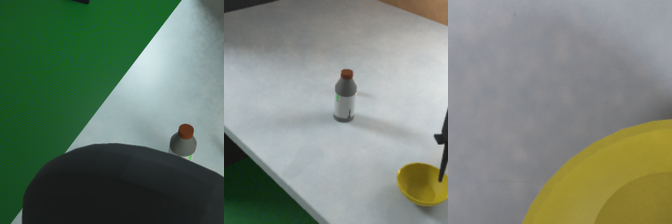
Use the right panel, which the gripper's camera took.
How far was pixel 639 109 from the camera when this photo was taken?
199 mm

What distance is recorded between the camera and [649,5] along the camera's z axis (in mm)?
192

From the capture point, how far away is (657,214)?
201mm

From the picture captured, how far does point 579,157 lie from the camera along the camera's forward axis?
16.7 centimetres
